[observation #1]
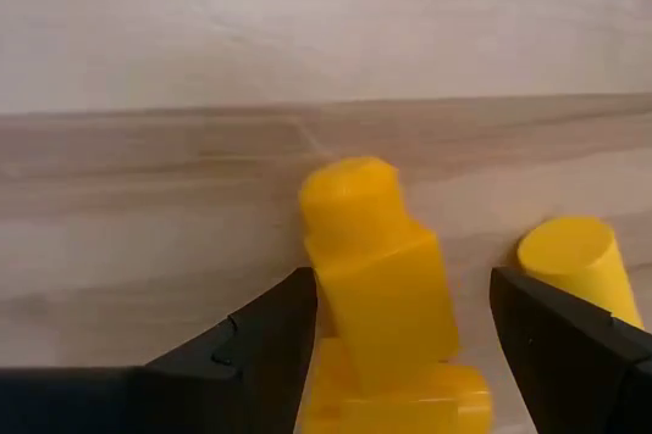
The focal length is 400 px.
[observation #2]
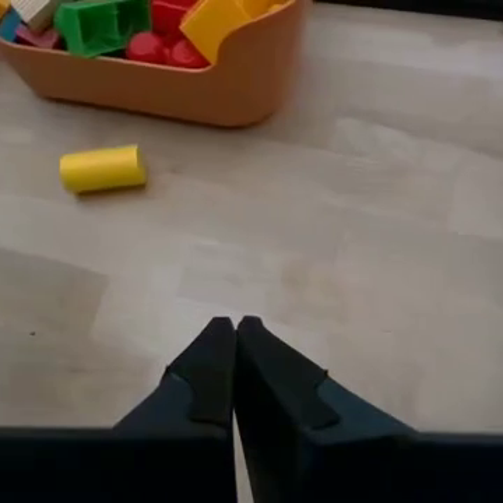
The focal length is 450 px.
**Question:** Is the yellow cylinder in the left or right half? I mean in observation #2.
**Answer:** left

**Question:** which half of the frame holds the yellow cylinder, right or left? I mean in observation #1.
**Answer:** right

